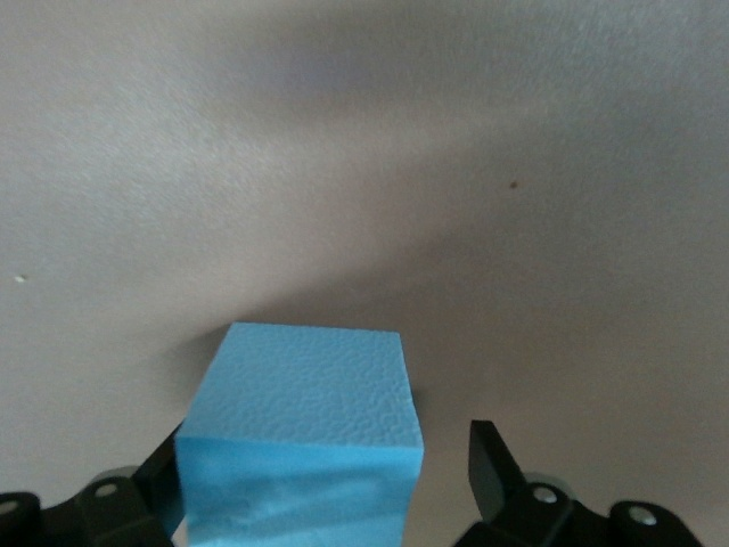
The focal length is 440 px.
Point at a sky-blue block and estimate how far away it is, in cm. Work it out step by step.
Pixel: (300, 439)
Edges: (177, 435), (420, 435)
Apparent size = 420 − 177 = 243 px
Real size ≈ 5.9 cm
Depth = focal length × real size ÷ apparent size = 440 × 5.9 ÷ 243 = 10.7 cm
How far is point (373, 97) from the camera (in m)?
0.127
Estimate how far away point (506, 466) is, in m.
0.120
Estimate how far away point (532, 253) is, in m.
0.146
